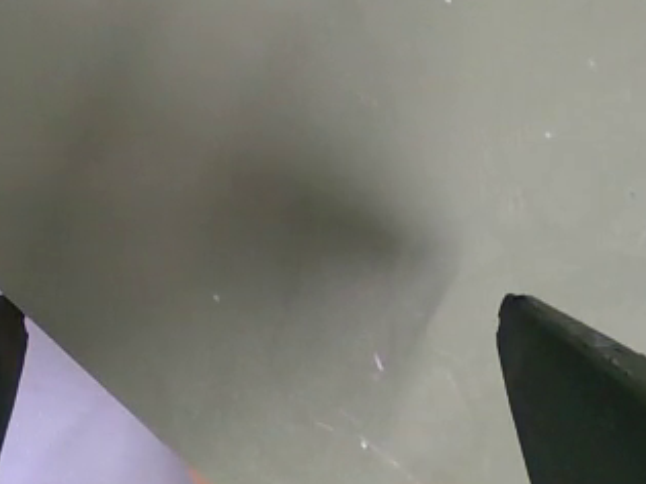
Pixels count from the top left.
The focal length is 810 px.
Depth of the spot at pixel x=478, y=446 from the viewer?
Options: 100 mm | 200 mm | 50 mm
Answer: 200 mm
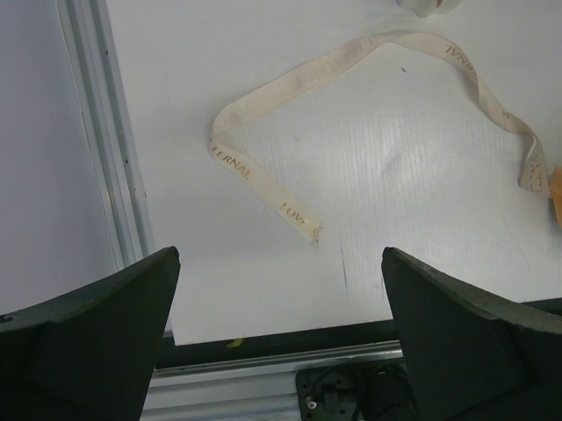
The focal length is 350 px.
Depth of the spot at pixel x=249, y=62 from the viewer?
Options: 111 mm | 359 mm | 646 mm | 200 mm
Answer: 359 mm
